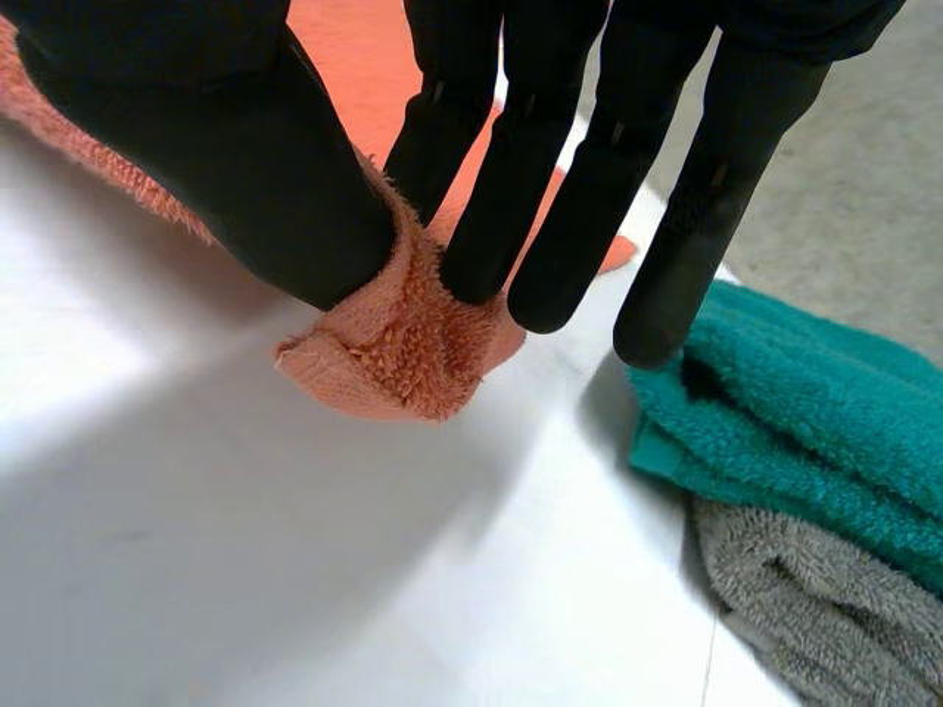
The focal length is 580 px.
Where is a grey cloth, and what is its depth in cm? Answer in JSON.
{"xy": [836, 622], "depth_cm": 21.0}
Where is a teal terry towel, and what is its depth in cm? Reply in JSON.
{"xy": [797, 413], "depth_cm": 19.2}
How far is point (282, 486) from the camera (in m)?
0.152
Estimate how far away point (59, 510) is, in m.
0.122
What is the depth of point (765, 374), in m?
0.196
